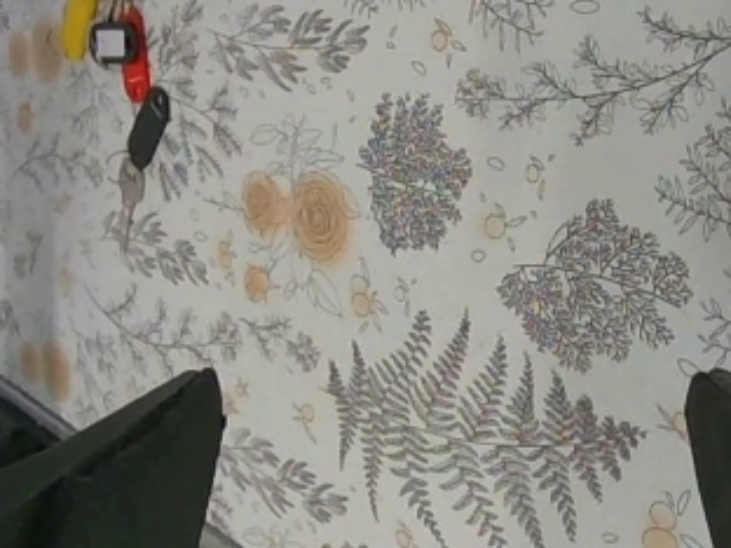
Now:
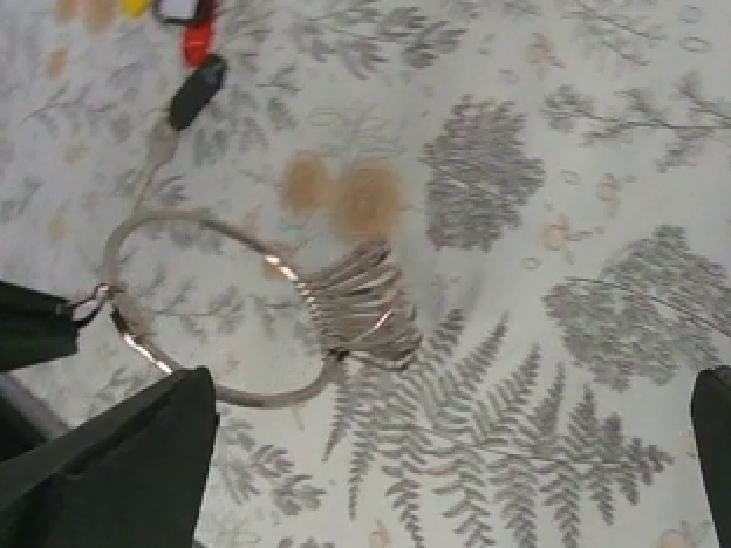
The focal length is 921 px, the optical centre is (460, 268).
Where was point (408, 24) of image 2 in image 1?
[318, 28]
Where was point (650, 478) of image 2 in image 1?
[628, 454]
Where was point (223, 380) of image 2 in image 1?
[238, 404]
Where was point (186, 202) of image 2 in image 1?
[166, 237]
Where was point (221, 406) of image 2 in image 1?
[237, 423]
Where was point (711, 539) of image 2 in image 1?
[695, 508]
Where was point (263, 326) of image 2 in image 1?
[260, 348]
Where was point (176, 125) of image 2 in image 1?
[140, 163]
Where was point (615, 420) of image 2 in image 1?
[585, 401]
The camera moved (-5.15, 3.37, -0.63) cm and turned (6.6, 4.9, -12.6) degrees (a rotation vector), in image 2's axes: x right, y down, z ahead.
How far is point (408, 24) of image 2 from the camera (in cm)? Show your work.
In image 1: (318, 28)
Lens distortion: small
Without the rotation = (318, 28) rotated by (-6.6, -4.9, 12.6) degrees = (285, 102)
Shift in x = 285 - 408 = -123 px
Pixels from centre = 285 - 460 = -175 px
Depth = (focal length * move right - pixels from centre * move ahead) / shift = (921 * (-5.15) - (-175) * (-0.63)) / (-123) = (-4743.15 - 110.25) / (-123) = -4853.4 / (-123) = 39.5 cm
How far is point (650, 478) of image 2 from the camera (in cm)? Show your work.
In image 1: (628, 454)
Lens distortion: small
Without the rotation = (628, 454) rotated by (-6.6, -4.9, 12.6) degrees = (495, 589)
Shift in x = 495 - 650 = -155 px
Pixels from centre = 495 - 460 = 35 px
Depth = (focal length * move right - pixels from centre * move ahead) / shift = (921 * (-5.15) - 35 * (-0.63)) / (-155) = (-4743.15 - (-22.05)) / (-155) = -4721.1 / (-155) = 30.5 cm
